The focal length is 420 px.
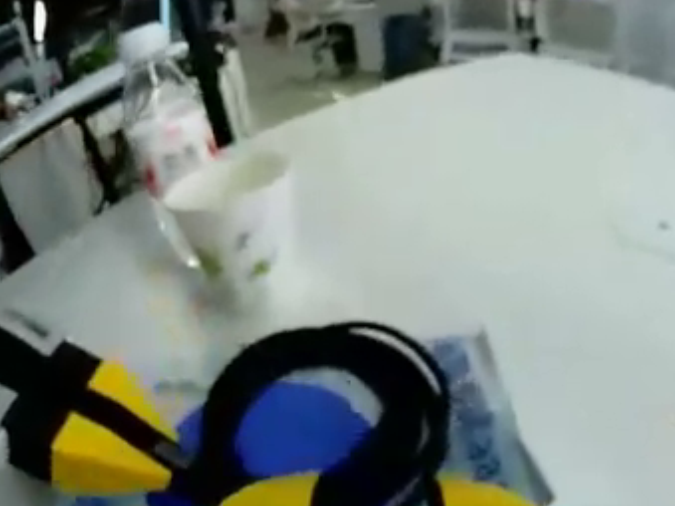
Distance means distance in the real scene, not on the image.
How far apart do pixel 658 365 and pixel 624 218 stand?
0.144 metres

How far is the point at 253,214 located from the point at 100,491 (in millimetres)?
144

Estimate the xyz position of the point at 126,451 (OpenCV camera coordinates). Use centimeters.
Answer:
(-7.8, 6.9, 12.7)

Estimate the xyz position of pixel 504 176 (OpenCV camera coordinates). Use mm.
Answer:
(143, -68, 341)

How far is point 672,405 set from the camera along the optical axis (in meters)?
0.142

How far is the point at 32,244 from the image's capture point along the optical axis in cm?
130.2

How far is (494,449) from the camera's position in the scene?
131 millimetres

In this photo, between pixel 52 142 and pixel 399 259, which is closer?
pixel 399 259

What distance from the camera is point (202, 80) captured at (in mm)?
591

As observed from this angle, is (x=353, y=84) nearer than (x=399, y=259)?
No

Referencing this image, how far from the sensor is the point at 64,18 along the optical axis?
3781mm

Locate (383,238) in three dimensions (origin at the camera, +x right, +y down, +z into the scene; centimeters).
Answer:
(3.2, -1.0, 29.2)

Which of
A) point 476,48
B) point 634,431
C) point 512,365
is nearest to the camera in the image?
point 634,431

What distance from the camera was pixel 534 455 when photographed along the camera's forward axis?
14.6 cm

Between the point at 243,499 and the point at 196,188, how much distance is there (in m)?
0.196

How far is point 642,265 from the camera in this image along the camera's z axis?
221 millimetres

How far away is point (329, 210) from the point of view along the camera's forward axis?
1.108 feet

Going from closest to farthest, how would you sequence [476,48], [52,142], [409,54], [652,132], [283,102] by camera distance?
[652,132]
[52,142]
[476,48]
[409,54]
[283,102]

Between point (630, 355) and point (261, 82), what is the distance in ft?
14.866

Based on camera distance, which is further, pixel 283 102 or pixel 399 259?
pixel 283 102

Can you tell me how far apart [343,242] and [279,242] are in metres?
0.080

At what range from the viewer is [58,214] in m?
1.359

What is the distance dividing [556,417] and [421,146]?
31.7cm
